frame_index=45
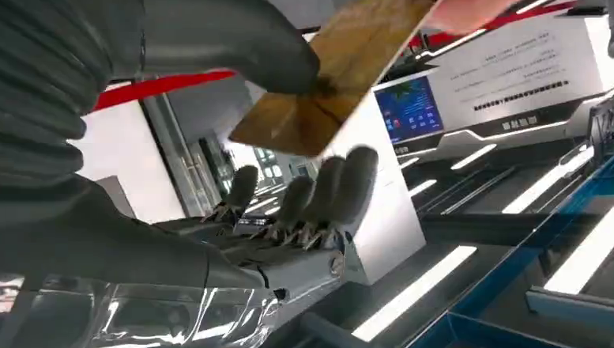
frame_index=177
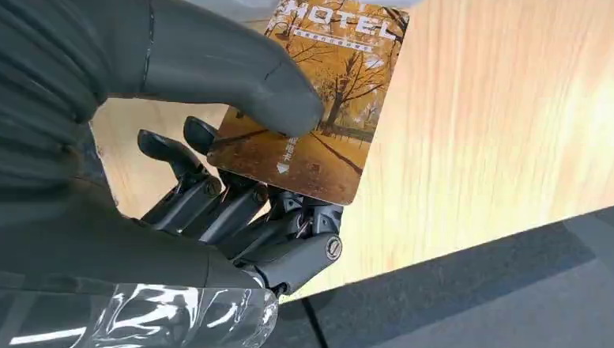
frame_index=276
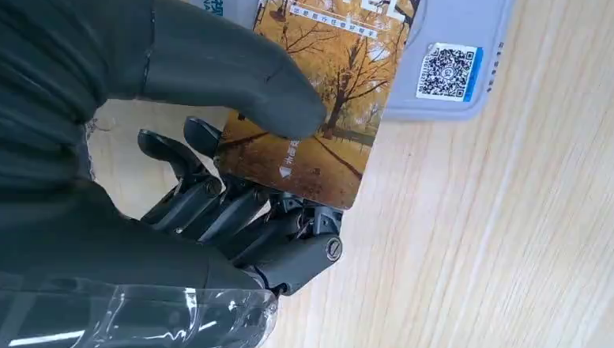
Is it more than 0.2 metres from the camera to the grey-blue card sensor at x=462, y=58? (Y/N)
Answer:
N.
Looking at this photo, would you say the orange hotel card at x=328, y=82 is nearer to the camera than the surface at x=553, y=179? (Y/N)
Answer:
Y.
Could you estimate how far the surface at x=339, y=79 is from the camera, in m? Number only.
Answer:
0.12
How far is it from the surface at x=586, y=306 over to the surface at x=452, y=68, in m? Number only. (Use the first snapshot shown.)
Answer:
5.47
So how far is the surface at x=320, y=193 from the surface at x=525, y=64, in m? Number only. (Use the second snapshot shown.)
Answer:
0.23
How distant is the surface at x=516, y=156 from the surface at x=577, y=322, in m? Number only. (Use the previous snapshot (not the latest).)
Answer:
2.25
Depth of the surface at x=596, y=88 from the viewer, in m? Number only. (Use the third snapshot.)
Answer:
0.19
